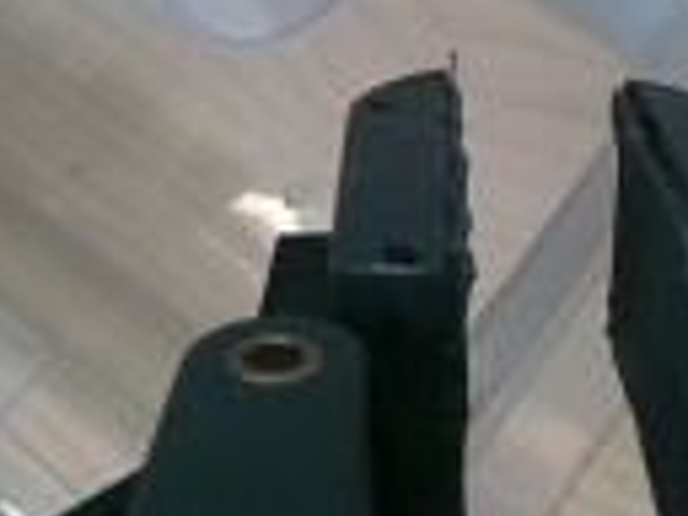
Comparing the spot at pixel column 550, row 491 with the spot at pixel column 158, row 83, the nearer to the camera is the spot at pixel column 550, row 491.
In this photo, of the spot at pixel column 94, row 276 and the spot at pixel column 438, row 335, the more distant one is the spot at pixel column 94, row 276.
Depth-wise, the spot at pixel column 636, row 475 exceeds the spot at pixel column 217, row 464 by 134 mm.
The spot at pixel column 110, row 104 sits 252 mm from the camera.
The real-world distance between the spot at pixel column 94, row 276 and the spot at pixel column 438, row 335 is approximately 166 mm.
